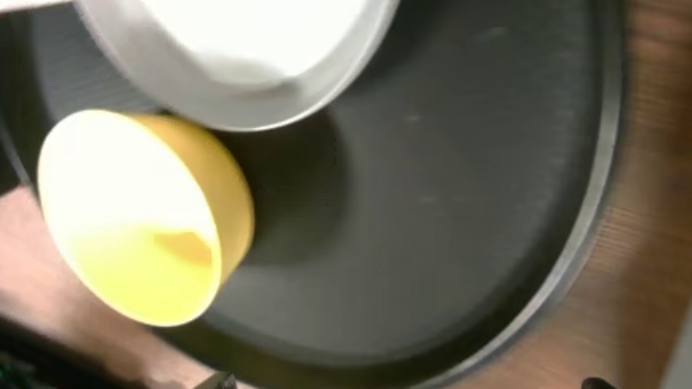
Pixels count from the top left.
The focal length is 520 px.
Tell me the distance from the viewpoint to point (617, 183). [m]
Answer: 0.208 metres
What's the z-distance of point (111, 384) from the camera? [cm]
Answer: 44.4 centimetres
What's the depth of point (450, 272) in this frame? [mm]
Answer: 259 millimetres
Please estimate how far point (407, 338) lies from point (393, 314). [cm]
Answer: 1.6 centimetres
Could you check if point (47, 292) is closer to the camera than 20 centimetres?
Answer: no
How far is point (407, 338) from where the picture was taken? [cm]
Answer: 28.7 centimetres
